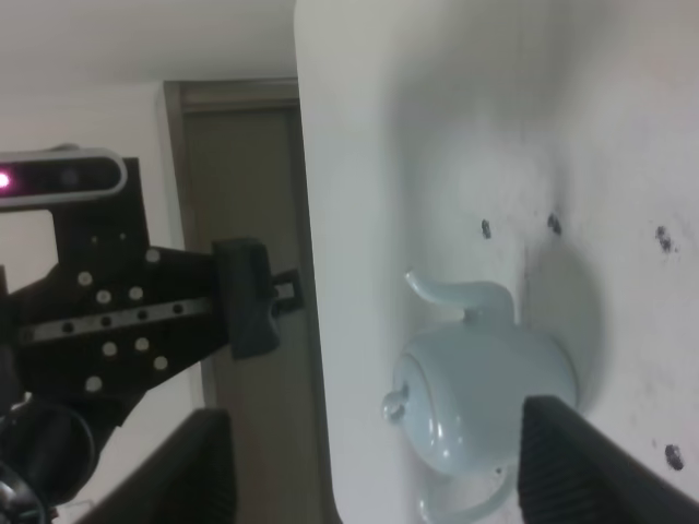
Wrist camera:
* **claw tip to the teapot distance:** 16.8 cm
